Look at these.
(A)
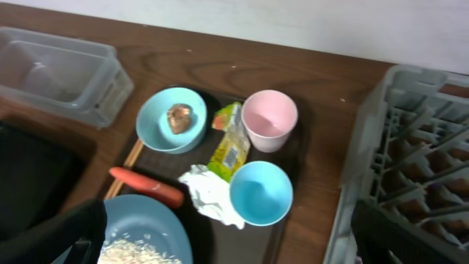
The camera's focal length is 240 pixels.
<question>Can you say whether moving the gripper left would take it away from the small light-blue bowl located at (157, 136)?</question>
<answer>nope</answer>
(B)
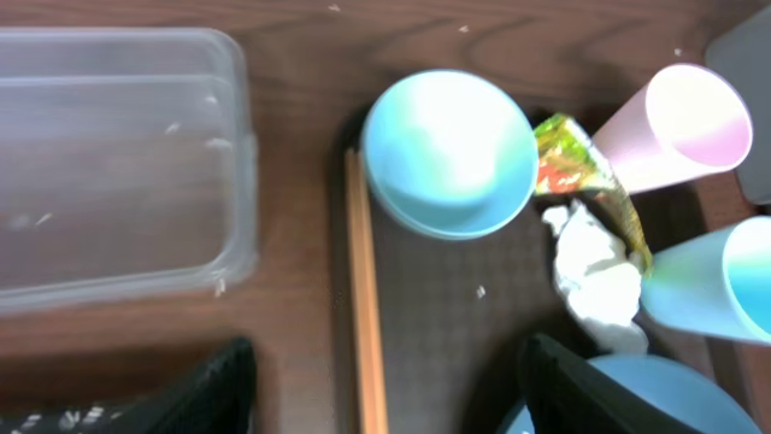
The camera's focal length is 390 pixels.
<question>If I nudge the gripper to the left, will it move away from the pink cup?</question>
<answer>yep</answer>
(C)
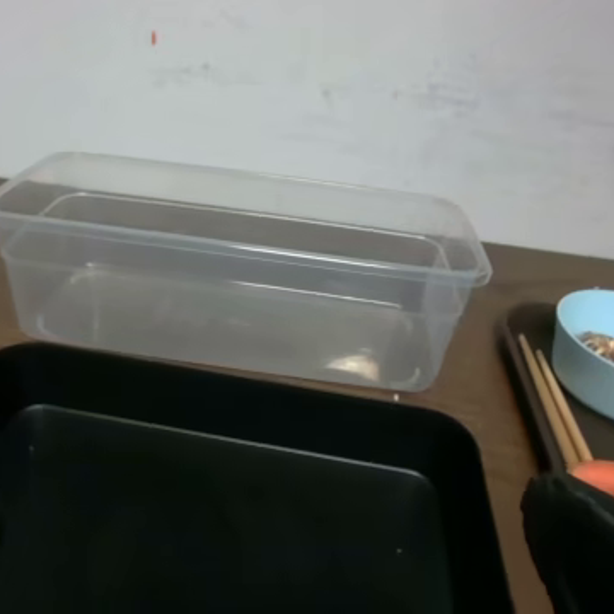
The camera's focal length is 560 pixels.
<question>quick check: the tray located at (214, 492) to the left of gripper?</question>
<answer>yep</answer>
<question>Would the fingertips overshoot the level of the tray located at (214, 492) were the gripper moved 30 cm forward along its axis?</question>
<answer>yep</answer>
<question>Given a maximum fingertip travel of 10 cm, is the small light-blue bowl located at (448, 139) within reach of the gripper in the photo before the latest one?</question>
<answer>nope</answer>
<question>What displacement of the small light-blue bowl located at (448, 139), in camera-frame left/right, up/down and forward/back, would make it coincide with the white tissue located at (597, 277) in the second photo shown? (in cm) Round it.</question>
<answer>right by 10, then down by 10, then back by 3</answer>
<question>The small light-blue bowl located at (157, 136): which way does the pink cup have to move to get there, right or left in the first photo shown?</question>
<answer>left</answer>
